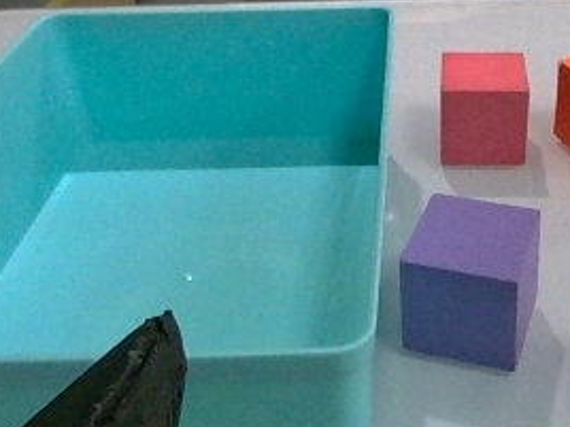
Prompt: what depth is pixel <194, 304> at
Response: 49.3 centimeters

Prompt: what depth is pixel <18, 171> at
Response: 55.1 centimeters

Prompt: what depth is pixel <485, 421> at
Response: 40.1 centimeters

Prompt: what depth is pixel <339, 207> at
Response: 55.0 centimeters

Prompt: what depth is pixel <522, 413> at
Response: 40.3 centimeters

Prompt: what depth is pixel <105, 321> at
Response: 49.1 centimeters

